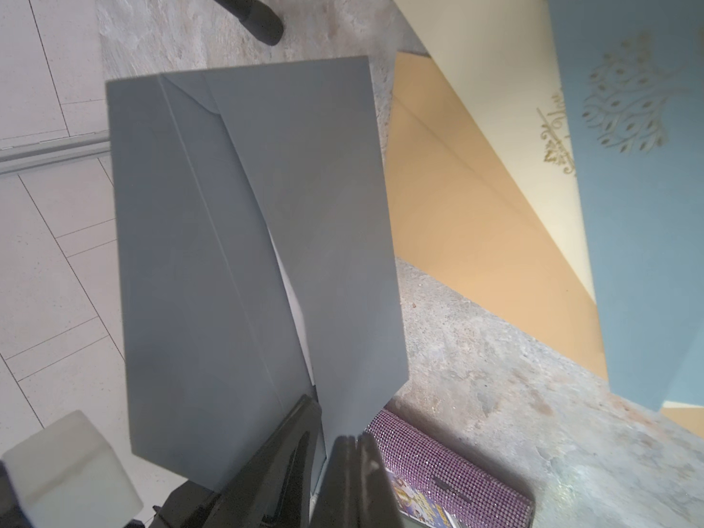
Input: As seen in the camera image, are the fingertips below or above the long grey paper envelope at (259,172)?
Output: below
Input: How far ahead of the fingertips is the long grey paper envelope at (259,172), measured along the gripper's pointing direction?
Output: 7.6 cm
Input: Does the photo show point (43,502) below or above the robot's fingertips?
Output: below
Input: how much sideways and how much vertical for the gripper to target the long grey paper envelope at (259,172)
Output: 4.1 cm to the left, 5.8 cm up
